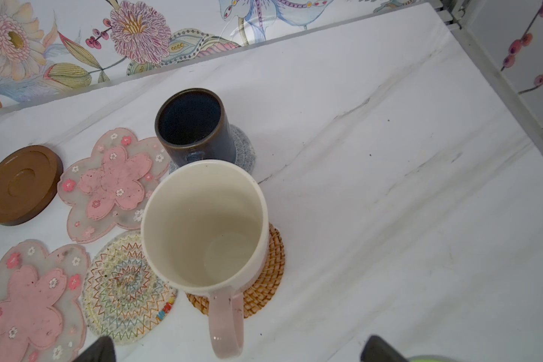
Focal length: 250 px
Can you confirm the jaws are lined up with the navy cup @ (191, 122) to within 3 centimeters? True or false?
false
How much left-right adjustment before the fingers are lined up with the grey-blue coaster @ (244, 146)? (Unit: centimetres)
1.3 centimeters right
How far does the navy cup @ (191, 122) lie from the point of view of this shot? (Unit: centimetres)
25.1 centimeters
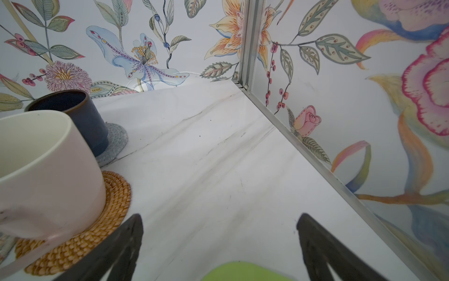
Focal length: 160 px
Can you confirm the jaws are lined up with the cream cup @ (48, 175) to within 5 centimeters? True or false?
false
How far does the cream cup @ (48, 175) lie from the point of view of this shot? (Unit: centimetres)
11.0 centimeters
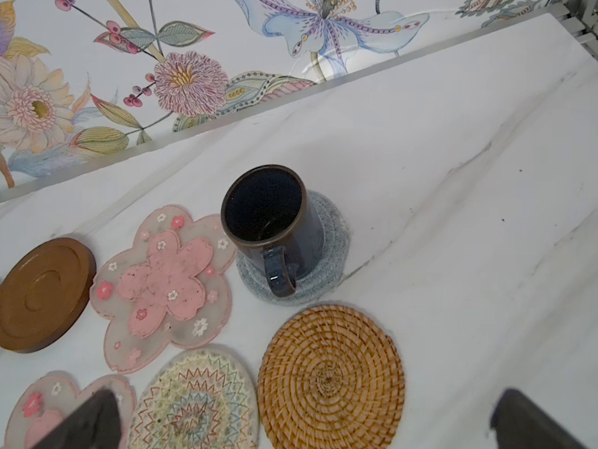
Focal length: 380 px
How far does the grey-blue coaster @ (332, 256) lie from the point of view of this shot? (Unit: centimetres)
32.4 centimeters
